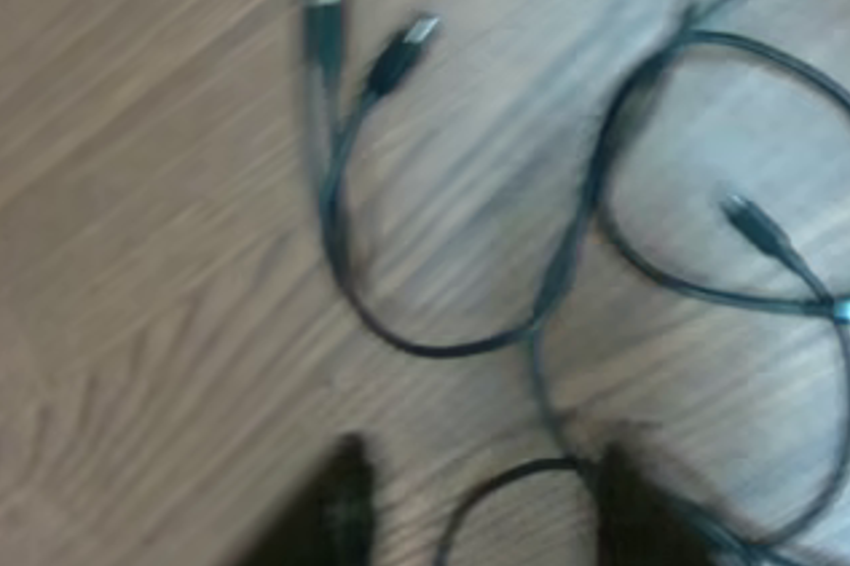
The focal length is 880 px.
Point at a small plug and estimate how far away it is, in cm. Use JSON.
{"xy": [398, 60], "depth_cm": 37.5}
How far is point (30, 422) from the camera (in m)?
0.41
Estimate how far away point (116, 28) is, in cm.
40.6
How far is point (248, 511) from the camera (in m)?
0.39
